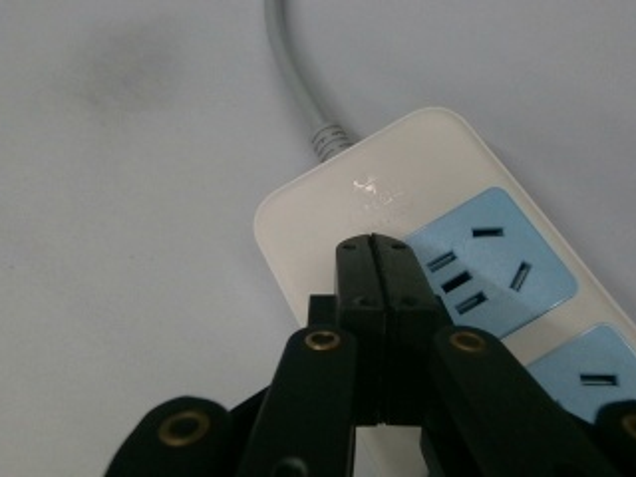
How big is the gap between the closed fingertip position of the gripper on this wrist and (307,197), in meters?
0.03

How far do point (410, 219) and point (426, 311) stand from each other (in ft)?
0.16

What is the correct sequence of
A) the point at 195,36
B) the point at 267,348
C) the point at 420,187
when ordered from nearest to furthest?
the point at 420,187 → the point at 267,348 → the point at 195,36

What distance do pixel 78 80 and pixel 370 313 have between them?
18.9 centimetres

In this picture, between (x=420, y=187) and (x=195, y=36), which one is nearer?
(x=420, y=187)

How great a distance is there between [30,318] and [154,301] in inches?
1.95

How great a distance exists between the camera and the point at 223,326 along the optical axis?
0.14 meters

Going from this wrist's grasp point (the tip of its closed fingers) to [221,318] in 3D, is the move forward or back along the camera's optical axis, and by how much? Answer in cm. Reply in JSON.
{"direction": "forward", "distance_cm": 3.4}

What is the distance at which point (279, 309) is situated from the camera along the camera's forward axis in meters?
0.14

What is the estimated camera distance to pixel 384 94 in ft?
0.54

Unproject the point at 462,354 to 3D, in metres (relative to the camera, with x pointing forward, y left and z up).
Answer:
(0.064, -0.021, -0.017)

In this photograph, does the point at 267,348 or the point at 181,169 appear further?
the point at 181,169

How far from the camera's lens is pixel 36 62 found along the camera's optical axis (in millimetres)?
205

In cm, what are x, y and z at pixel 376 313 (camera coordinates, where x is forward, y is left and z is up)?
(7.2, -1.0, -1.2)

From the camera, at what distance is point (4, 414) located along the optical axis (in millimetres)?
151

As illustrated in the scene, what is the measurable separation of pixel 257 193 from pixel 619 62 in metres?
0.14

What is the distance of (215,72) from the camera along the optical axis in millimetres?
182

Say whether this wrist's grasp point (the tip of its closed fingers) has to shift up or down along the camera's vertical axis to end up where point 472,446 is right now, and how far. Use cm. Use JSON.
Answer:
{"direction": "down", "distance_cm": 1.8}

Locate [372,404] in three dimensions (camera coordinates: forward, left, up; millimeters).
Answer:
(75, -10, -29)

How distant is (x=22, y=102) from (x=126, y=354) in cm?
13.2

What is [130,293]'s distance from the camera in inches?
6.15

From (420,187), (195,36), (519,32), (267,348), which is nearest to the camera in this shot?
(420,187)

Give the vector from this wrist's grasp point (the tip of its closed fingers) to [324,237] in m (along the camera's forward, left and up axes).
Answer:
(0.008, 0.009, 0.007)

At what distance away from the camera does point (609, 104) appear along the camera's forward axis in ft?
0.48

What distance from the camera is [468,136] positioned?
123 mm

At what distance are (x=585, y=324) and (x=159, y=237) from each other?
0.452 ft
